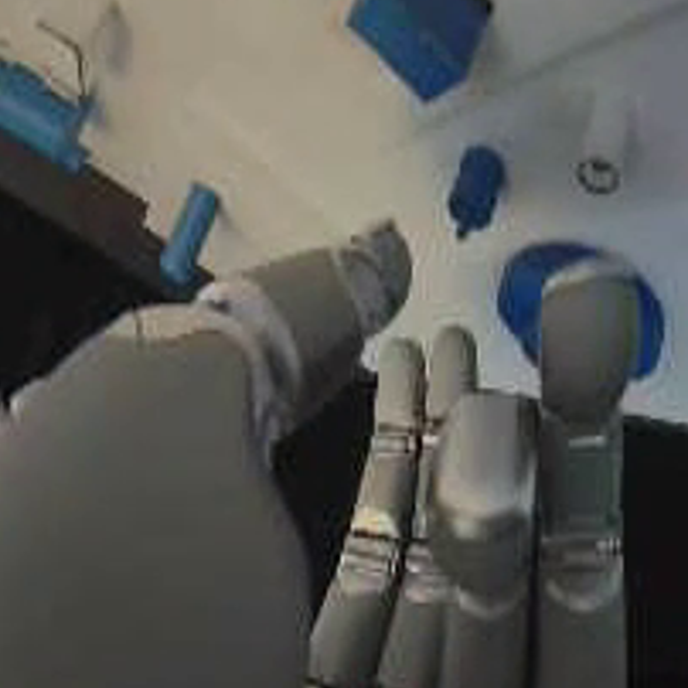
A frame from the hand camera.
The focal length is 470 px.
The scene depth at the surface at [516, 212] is 14.9 centimeters.
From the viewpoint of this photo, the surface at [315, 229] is 22.5 centimeters away.
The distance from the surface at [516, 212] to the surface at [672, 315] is 6.3 centimeters.
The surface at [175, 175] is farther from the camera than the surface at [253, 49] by 10.6 centimeters.
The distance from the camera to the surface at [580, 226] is 13.7 centimeters.
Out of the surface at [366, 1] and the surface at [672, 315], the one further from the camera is the surface at [672, 315].
